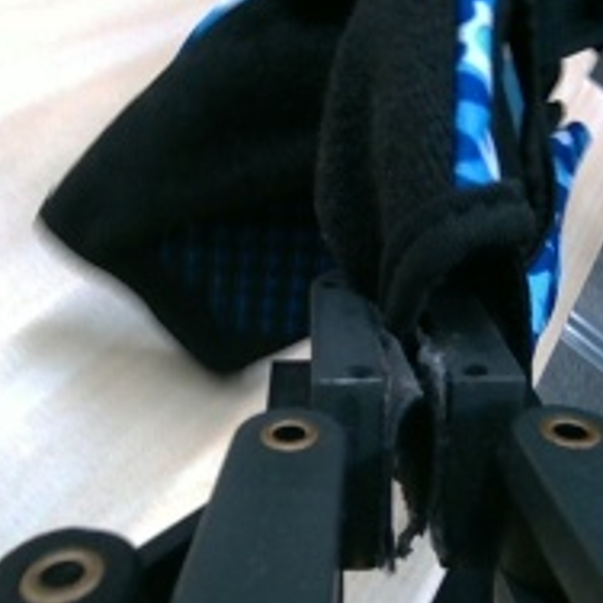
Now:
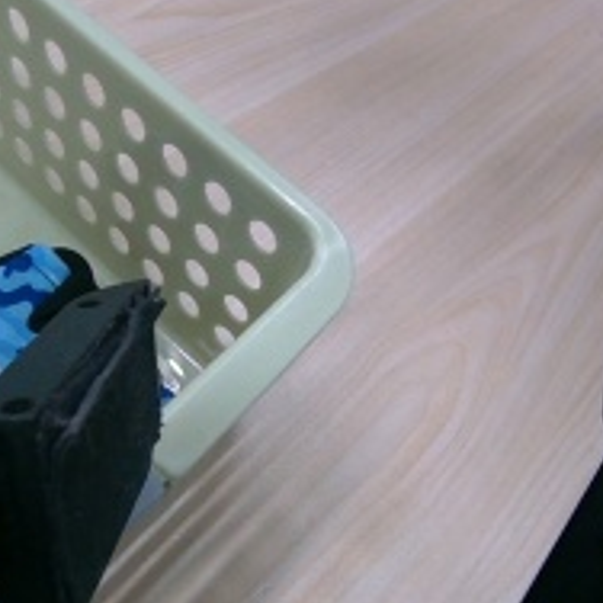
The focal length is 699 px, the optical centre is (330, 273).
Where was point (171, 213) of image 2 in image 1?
out of view
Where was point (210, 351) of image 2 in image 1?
out of view
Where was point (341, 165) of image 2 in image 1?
hidden
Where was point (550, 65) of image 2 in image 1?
hidden
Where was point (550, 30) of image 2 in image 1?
hidden
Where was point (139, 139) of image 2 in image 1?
out of view
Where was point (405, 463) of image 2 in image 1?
out of view
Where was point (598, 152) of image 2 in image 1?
hidden
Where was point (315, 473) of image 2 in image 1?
out of view
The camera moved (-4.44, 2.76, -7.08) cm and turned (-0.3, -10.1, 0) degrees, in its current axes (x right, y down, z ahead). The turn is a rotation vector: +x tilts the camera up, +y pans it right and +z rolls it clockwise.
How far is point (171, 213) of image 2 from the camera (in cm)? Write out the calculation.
Match in image 1: out of view, so can't triangulate
Depth ≈ 18.5 cm
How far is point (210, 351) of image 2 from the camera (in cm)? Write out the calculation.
Match in image 1: out of view, so can't triangulate
Depth ≈ 20.8 cm
